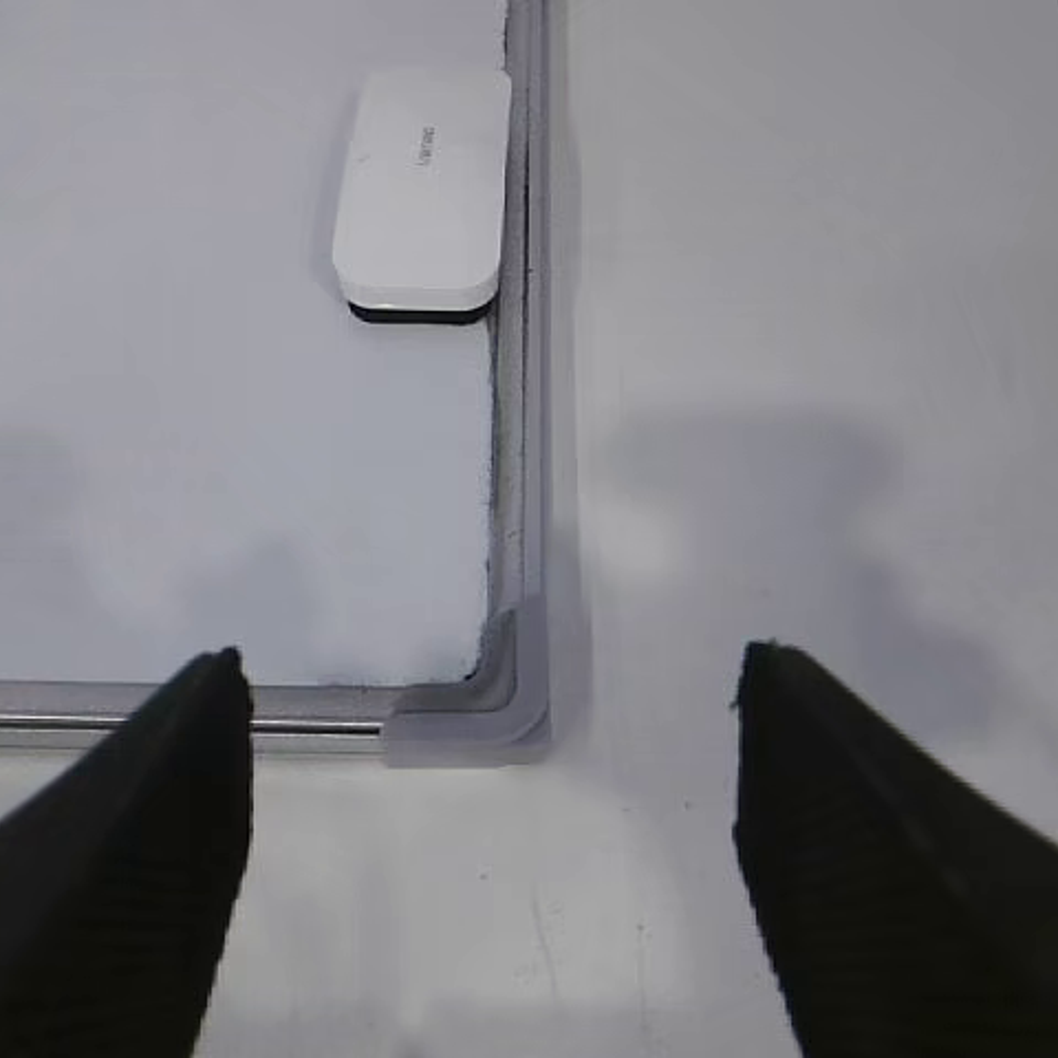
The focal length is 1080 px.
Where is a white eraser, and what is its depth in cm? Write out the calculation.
Position in the image: (417, 247)
Edges: (343, 190), (504, 199)
Size in pixels = √((504 - 343)² + (199 - 190)²) = 161 px
Actual size ≈ 6.0 cm
Depth = focal length · actual size / size in pixels = 1080 · 6.0 / 161 = 40.2 cm
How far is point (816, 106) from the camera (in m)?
0.487
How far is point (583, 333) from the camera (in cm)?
40.6
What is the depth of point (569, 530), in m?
0.356
